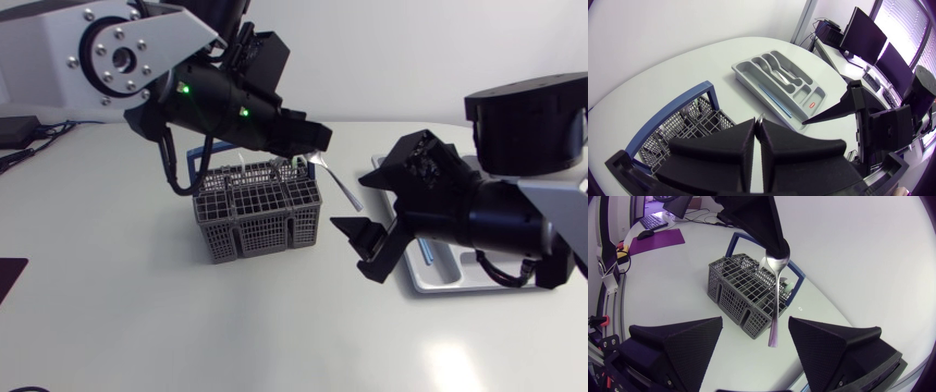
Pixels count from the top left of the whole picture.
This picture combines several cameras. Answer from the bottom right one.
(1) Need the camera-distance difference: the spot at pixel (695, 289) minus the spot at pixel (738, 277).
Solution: 70mm
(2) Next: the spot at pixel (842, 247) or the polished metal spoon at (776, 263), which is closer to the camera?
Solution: the polished metal spoon at (776, 263)
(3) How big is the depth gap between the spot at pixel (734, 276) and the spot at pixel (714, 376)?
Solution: 97mm
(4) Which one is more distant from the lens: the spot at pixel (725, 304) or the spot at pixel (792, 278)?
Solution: the spot at pixel (792, 278)
